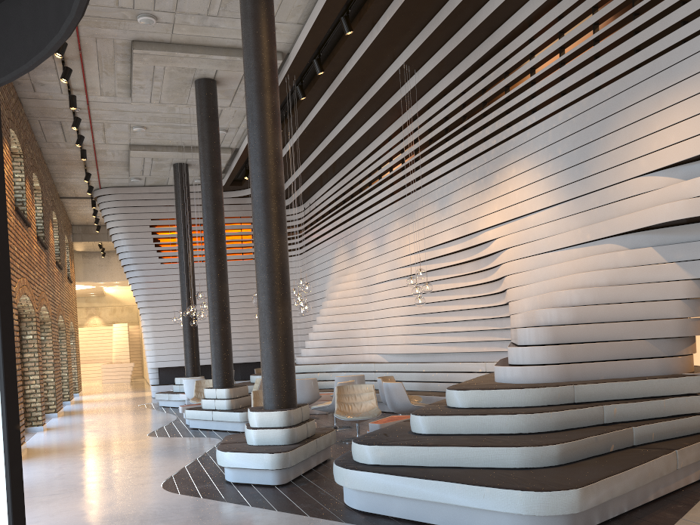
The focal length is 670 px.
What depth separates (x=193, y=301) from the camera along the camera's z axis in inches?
649

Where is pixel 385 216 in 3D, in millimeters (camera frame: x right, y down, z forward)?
(689, -879, 13187)

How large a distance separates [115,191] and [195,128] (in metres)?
5.68

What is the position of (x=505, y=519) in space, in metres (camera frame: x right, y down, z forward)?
(1.06, 1.74, 4.37)

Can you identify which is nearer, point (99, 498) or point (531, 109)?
point (99, 498)

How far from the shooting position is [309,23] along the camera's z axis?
10.1 meters

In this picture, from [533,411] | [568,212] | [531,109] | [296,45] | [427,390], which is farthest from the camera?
[427,390]

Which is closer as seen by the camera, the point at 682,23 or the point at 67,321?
the point at 682,23

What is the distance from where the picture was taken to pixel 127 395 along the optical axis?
69.5 ft

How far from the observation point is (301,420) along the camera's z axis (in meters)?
7.18

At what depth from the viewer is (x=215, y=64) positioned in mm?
11268

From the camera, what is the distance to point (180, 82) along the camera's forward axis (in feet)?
39.0

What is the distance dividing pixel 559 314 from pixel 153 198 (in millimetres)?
15135

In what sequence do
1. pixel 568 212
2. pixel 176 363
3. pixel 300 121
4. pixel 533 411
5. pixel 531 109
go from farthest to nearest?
pixel 176 363
pixel 300 121
pixel 531 109
pixel 568 212
pixel 533 411

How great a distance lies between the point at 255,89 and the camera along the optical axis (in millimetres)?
7426

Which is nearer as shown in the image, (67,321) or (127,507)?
(127,507)

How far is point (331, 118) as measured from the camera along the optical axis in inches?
532

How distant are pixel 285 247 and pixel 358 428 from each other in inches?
125

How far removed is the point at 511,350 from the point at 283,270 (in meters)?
2.54

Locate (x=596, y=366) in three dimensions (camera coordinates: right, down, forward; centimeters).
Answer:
(230, 97, 618)

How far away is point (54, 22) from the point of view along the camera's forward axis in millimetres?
2245

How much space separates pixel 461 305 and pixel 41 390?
813 cm

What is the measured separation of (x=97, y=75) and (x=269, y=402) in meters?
7.44
